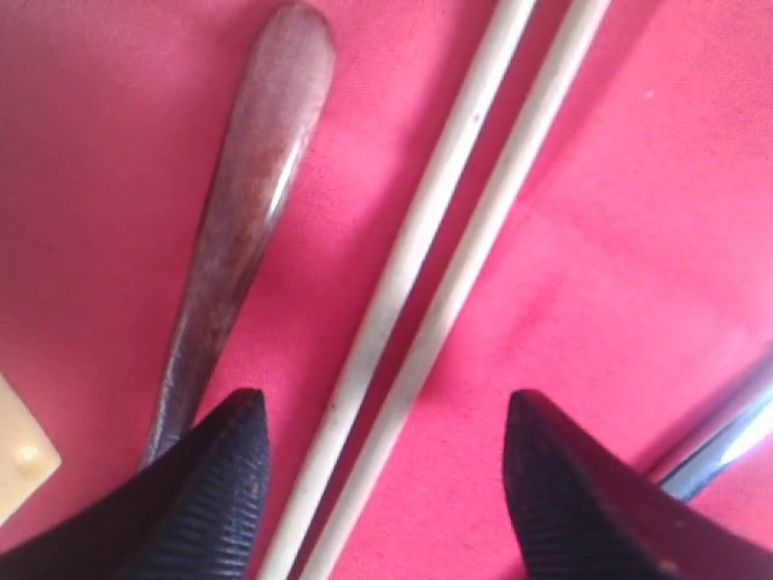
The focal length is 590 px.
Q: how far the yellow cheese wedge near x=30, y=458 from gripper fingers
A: Roughly 3.1 inches.
